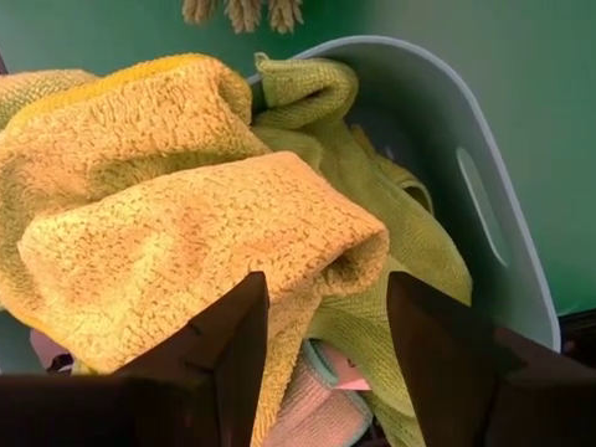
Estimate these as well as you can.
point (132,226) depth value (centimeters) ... 13.7
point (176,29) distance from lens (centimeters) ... 28.6
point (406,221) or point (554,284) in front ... point (406,221)
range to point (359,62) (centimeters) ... 17.8
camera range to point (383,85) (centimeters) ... 20.2
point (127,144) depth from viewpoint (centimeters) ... 14.2
